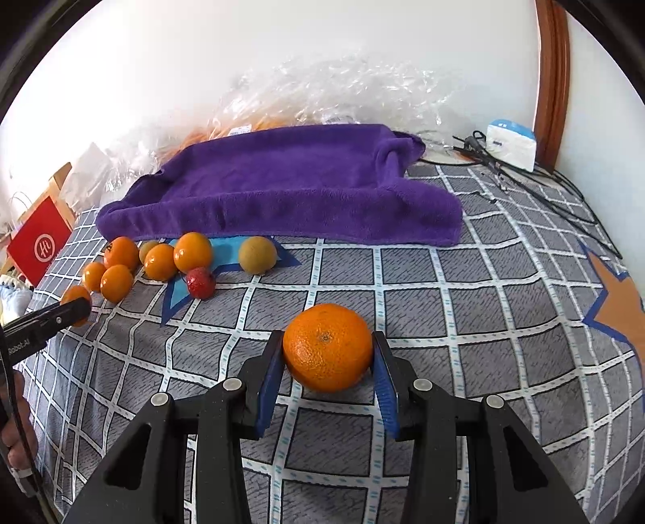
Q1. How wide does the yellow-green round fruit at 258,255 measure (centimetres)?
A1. 2.8 cm

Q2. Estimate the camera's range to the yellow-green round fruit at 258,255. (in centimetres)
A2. 16.6 cm

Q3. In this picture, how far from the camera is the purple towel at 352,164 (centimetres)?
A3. 27.4 cm

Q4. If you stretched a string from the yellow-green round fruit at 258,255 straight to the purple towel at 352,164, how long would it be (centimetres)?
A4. 17.7 cm

